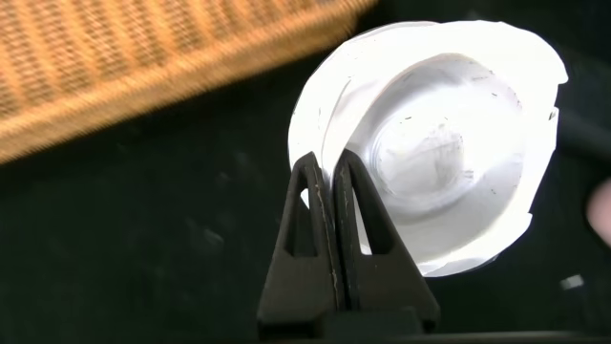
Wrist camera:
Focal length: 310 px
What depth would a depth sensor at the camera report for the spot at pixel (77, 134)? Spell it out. twenty-four centimetres
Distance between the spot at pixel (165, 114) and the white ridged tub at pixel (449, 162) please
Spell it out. twenty-one centimetres
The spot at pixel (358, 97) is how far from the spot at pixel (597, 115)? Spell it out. twenty-three centimetres
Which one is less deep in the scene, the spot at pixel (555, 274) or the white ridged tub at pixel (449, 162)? the white ridged tub at pixel (449, 162)
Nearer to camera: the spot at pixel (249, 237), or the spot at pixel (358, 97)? the spot at pixel (358, 97)
